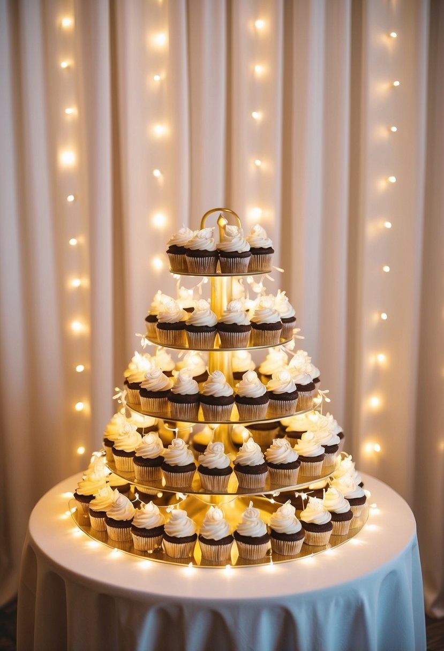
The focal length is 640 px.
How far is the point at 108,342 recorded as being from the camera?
9.39ft

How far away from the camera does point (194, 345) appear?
6.83ft

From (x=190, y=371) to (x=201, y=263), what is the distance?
358 millimetres

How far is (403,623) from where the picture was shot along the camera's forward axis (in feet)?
6.58

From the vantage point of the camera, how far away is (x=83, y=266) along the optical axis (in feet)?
9.55

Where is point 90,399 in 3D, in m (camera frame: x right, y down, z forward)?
(-0.60, 0.33, 2.93)

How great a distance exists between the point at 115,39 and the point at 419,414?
2.21m

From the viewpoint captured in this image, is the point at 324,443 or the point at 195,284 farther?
the point at 195,284

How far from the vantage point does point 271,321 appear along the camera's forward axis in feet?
6.93

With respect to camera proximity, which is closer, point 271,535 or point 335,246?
point 271,535

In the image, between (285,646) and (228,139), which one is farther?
(228,139)

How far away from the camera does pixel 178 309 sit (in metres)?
2.15

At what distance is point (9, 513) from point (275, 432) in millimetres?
1389

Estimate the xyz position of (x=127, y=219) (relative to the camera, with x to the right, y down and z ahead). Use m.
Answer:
(-0.42, -0.47, 2.84)

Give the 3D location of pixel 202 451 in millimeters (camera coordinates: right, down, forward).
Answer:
(-73, 464, 2367)

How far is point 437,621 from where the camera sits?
297cm

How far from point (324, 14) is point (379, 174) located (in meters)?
0.74

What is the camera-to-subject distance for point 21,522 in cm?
301

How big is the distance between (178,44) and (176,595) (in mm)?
2162

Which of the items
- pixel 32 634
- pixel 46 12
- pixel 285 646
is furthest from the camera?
pixel 46 12

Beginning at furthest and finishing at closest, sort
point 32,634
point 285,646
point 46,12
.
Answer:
point 46,12, point 32,634, point 285,646

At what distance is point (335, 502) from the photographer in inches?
83.0

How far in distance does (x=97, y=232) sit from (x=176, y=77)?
74 cm
